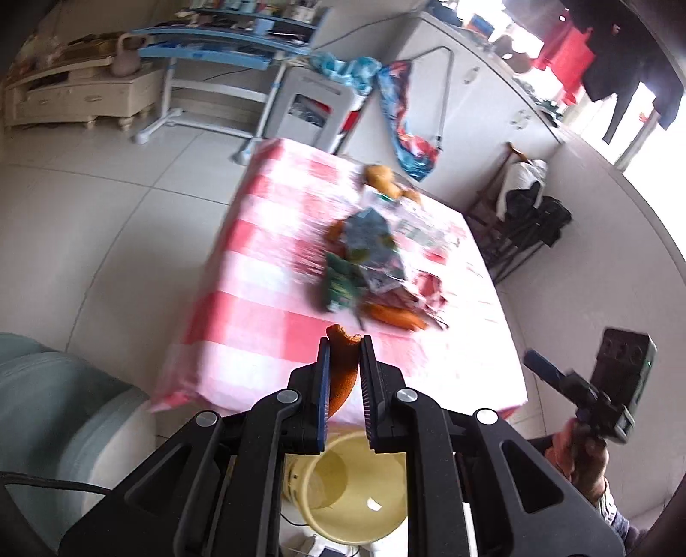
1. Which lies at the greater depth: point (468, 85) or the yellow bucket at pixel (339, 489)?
point (468, 85)
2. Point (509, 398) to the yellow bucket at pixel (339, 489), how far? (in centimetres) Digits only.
44.2
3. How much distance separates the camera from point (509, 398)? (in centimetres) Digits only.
33.3
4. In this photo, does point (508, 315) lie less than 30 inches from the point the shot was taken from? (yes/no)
no
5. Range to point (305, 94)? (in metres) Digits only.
0.979
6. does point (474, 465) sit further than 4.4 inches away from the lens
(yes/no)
no
